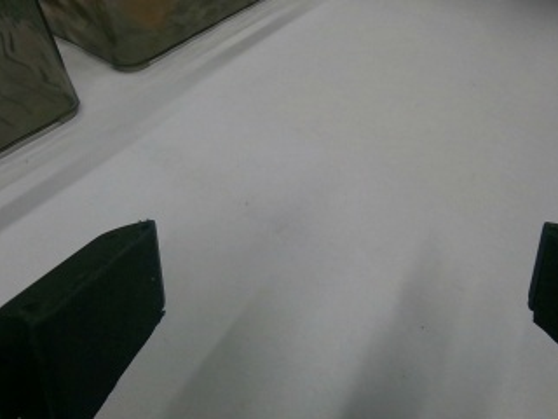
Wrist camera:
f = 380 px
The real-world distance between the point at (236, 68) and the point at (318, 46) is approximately 0.058 meters.
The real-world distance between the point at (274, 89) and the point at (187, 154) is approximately 0.064 meters.
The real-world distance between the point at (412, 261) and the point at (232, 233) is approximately 0.070 meters.
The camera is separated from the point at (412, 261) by 0.144 meters.
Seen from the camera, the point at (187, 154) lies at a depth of 0.171 meters.
